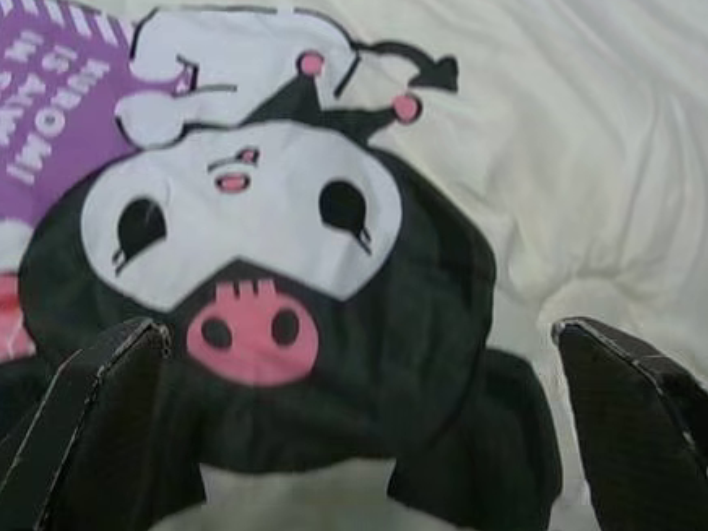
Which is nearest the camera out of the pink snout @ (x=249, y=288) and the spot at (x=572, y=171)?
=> pink snout @ (x=249, y=288)
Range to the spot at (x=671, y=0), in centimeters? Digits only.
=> 29.1
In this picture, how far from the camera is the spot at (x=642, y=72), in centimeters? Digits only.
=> 27.0
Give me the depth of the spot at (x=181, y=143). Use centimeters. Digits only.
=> 22.2
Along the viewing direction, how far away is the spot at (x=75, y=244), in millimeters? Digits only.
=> 198
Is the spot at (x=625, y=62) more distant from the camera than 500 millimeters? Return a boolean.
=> False
